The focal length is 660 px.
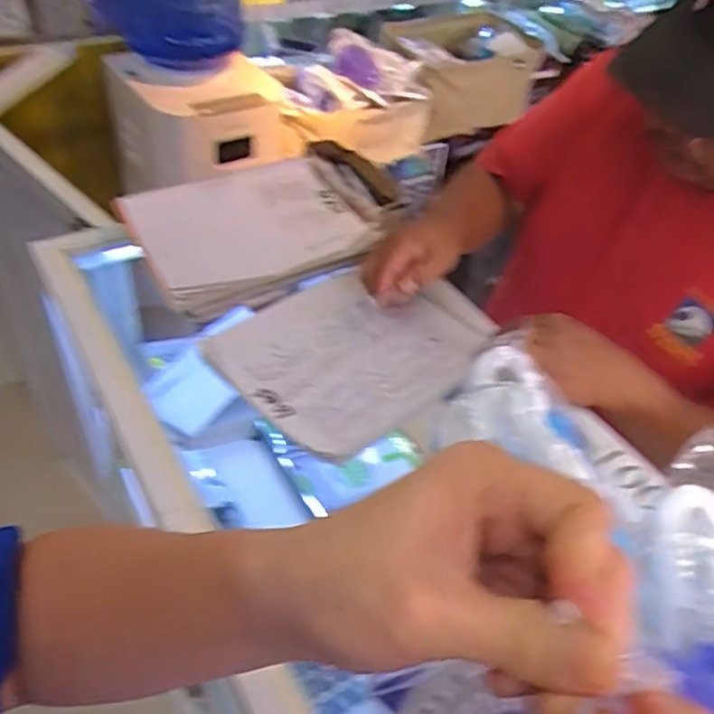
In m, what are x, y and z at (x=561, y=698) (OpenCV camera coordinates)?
(0.057, 0.096, 0.184)

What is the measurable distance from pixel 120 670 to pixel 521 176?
2.388 ft

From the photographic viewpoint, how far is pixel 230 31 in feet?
4.43

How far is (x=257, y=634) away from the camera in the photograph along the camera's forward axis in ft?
0.85

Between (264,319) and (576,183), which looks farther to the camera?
(576,183)

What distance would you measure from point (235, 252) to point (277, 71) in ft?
4.00

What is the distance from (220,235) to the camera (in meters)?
0.75

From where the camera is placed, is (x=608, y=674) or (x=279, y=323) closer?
(x=608, y=674)

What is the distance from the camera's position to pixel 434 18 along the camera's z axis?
2086mm

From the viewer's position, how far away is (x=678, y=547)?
443mm

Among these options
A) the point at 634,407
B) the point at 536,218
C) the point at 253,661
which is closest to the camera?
the point at 253,661

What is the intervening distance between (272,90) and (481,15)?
1.13 metres

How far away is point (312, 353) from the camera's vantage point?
65.0 centimetres

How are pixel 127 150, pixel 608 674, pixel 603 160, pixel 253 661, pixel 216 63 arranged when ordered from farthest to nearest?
pixel 127 150 → pixel 216 63 → pixel 603 160 → pixel 253 661 → pixel 608 674

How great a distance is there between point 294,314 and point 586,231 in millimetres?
385

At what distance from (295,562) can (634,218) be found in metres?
0.66

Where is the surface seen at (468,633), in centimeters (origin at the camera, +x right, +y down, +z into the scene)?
(3.2, 7.9, 18.9)

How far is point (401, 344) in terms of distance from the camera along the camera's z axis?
0.68 m

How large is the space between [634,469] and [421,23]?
6.044 feet

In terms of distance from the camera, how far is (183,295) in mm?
663

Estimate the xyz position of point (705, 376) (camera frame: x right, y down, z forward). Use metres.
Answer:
(0.377, 0.021, 0.713)

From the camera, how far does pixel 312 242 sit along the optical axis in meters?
0.74

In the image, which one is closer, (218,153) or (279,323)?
(279,323)
